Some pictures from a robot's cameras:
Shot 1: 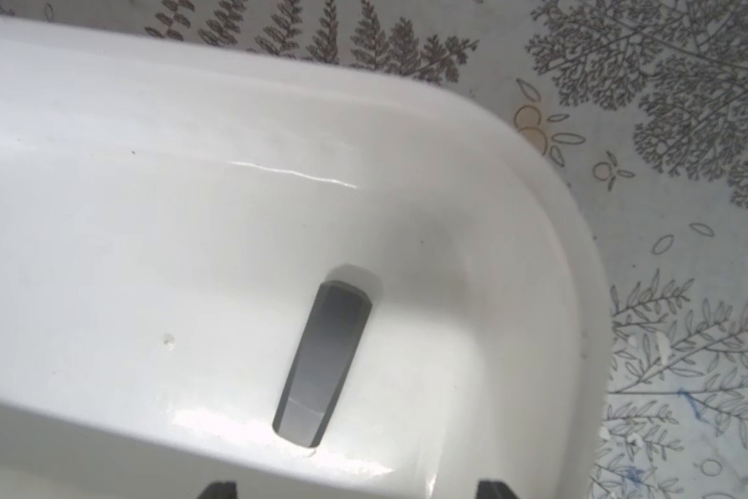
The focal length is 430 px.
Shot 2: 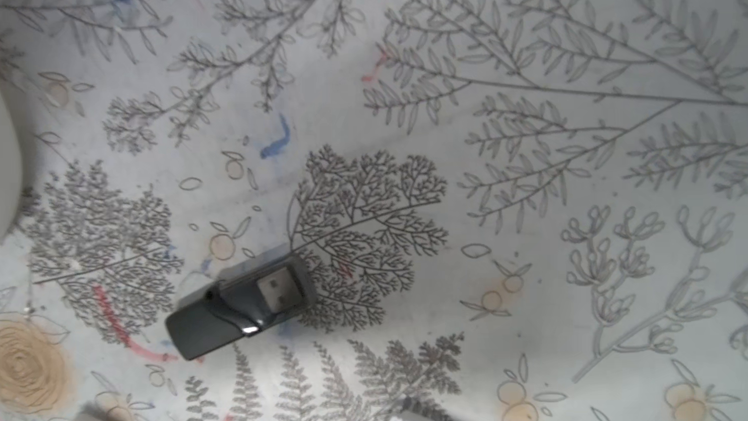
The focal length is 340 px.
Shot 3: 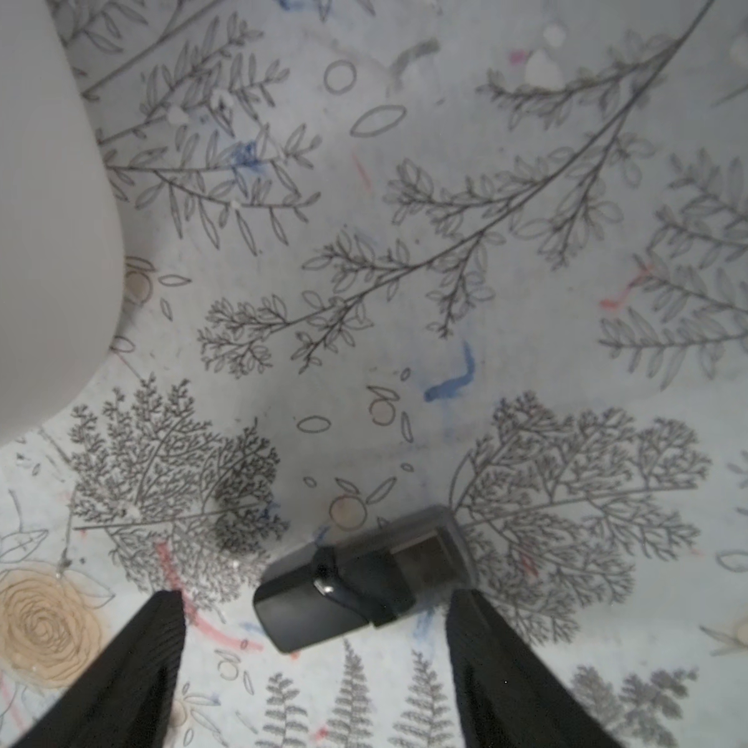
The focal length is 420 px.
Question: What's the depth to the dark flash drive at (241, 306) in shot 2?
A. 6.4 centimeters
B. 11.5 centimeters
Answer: B

